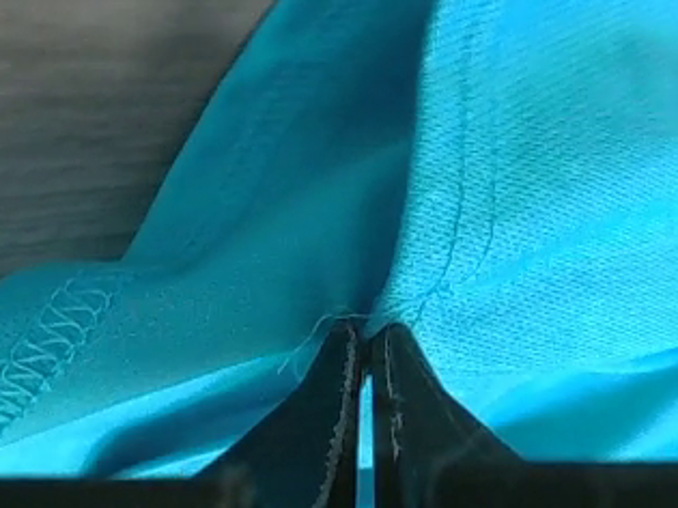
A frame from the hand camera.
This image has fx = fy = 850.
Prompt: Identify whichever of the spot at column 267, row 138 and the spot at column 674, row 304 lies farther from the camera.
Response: The spot at column 674, row 304 is the farther one.

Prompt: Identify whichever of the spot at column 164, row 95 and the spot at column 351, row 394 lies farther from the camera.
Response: The spot at column 164, row 95 is the farther one.

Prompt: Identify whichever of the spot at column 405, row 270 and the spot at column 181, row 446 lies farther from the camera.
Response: The spot at column 181, row 446 is the farther one.

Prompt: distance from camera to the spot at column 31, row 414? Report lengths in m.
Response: The spot at column 31, row 414 sits about 0.159 m away.

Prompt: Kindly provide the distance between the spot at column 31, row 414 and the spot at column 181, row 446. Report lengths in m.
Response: About 0.036 m.

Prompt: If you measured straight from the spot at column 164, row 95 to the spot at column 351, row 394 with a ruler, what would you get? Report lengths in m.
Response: Close to 0.078 m.

